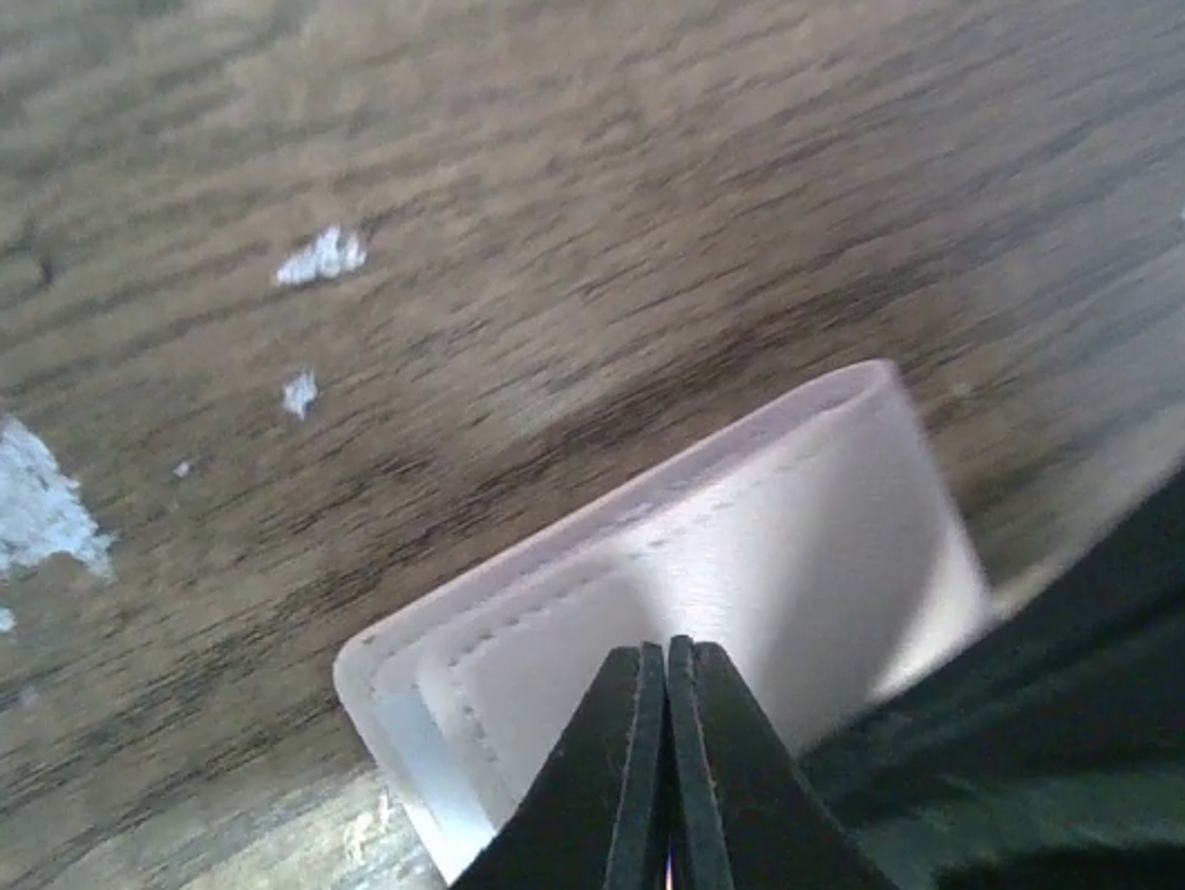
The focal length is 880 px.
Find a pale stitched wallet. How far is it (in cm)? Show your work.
Location: (799, 542)
Opposite edges: (396, 793), (944, 486)
Apparent size = sqrt((944 - 396)^2 + (793 - 486)^2) = 628 px
Real size: about 8.3 cm
Distance from the camera = focal length * real size / apparent size = 880 * 8.3 / 628 = 11.6 cm
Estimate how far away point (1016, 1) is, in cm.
13.5
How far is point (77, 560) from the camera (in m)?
0.097
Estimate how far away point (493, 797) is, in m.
0.100
